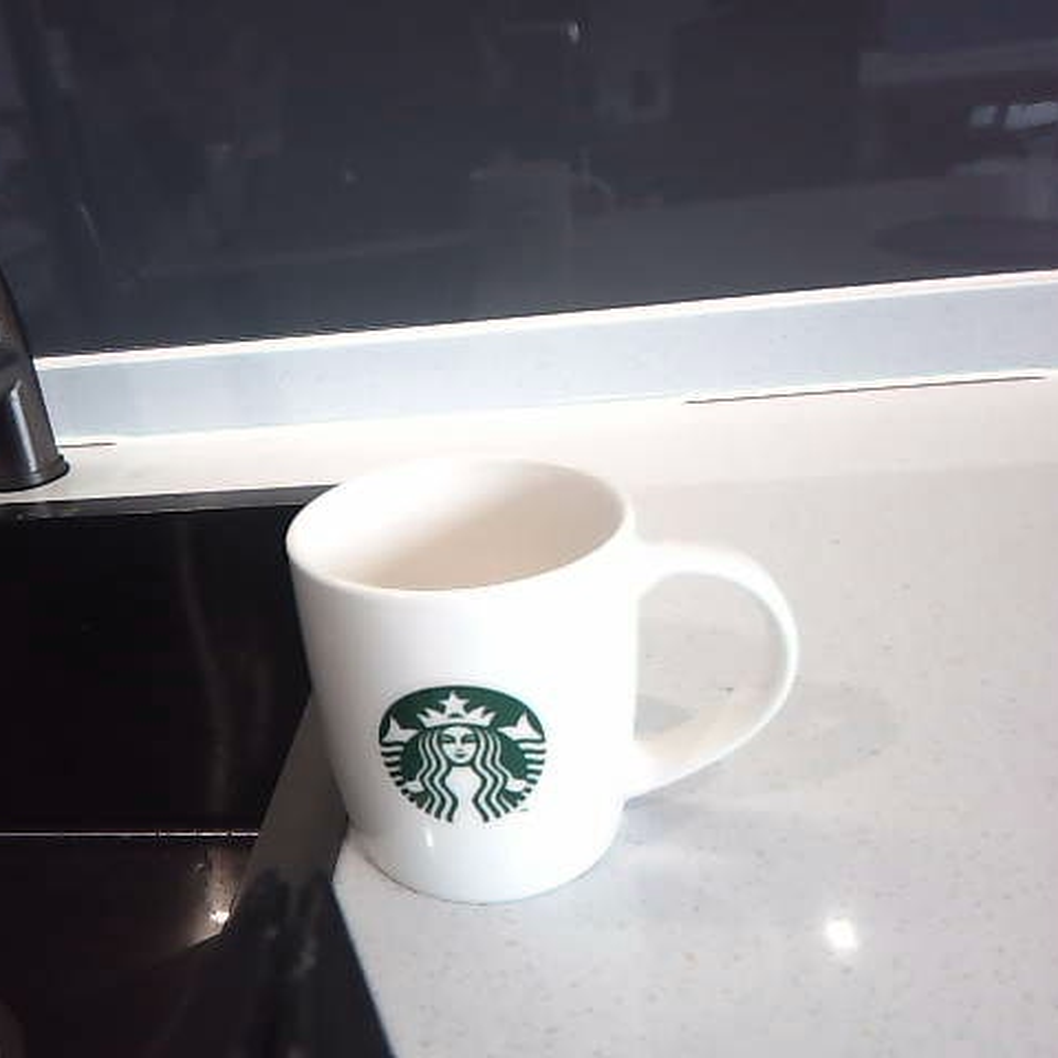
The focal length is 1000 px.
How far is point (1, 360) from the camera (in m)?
0.553
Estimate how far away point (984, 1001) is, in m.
0.212
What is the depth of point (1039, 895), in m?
0.235
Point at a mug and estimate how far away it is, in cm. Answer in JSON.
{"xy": [481, 673], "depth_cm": 22.6}
